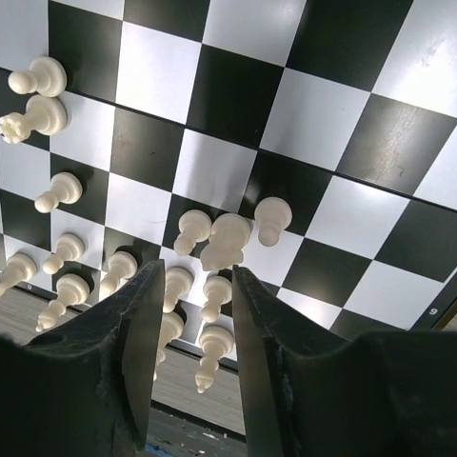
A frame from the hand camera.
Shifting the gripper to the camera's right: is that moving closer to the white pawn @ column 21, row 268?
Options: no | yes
no
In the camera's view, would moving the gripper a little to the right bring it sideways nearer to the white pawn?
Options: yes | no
no
